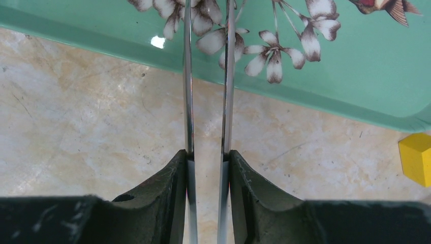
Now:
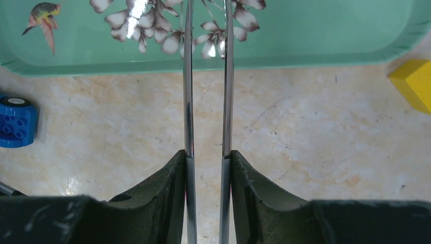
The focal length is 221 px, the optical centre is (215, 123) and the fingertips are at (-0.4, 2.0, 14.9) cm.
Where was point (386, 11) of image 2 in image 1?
[423, 85]
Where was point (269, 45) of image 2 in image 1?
[321, 83]
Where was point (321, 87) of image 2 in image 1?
[346, 139]
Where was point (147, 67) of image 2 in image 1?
[163, 61]
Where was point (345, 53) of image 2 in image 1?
[379, 112]
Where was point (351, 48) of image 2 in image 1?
[386, 109]
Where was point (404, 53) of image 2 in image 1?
[428, 128]
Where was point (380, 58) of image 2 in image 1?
[409, 127]
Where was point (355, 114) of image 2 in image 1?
[362, 169]
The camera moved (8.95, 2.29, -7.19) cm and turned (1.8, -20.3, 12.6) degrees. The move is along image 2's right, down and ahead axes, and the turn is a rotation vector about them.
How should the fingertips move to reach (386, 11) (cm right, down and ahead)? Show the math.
Match in image 1: (423, 85)
Lens distortion: small
Corrected for the turn = (423, 85) rotated by (-1.8, 20.3, -12.6) degrees = (627, -11)
Parallax in x = 627 - 386 = 241 px
Pixels from centre = 627 - 215 = 412 px
Depth = (focal length * move right - pixels from centre * move ahead) / parallax = (221 * 8.95 - 412 * (-7.19)) / 241 = (1977.95 - (-2962.28)) / 241 = 4940.23 / 241 = 20.5 cm
Right of the camera ≈ 16.1 cm
Down from the camera ≈ -10.6 cm
Offset = (right, down, depth) - fingertips = (16.1, -10.6, 20.5) - (-0.4, 2.0, 14.9) = (16.5, -12.6, 5.6) cm
Would closing now pinch that exact spot? no
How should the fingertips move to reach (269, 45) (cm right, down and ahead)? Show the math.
Match in image 1: (321, 83)
Lens distortion: small
Corrected for the turn = (321, 83) rotated by (-1.8, 20.3, -12.6) degrees = (425, 42)
Parallax in x = 425 - 269 = 156 px
Pixels from centre = 425 - 215 = 210 px
Depth = (focal length * move right - pixels from centre * move ahead) / parallax = (221 * 8.95 - 210 * (-7.19)) / 156 = (1977.95 - (-1509.9)) / 156 = 3487.85 / 156 = 22.4 cm
Right of the camera = (x - centre x) * depth / focal length = (269 - 215) * 22.4 / 221 = 5.5 cm
Down from the camera = (y - centre y) * depth / focal length = (45 - 123) * 22.4 / 221 = -7.9 cm
Offset = (right, down, depth) - fingertips = (5.5, -7.9, 22.4) - (-0.4, 2.0, 14.9) = (5.9, -9.9, 7.5) cm
Would closing now pinch that exact spot? no
